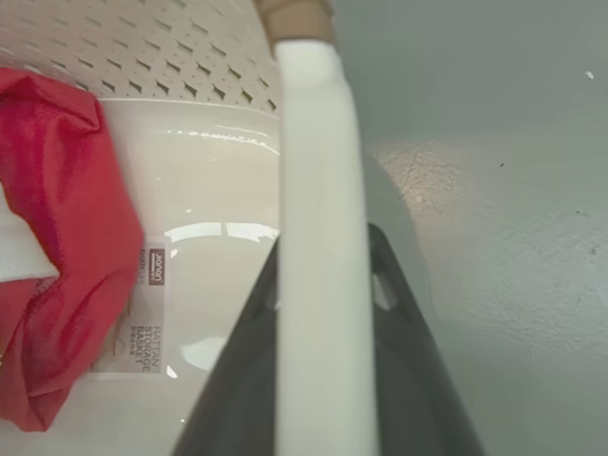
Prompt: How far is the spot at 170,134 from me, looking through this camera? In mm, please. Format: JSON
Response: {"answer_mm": 231}

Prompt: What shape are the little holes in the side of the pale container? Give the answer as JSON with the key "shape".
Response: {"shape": "diamond"}

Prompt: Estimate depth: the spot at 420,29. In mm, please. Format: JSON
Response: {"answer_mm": 223}

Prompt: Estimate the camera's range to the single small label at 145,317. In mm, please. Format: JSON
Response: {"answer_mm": 230}

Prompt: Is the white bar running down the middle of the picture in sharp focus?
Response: No, it's blurry

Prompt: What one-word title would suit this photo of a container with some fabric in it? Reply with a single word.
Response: Basket

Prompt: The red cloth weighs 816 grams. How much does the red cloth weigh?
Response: The red cloth weighs 816 grams.

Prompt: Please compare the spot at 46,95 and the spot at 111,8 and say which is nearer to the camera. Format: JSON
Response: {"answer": "spot at 111,8"}

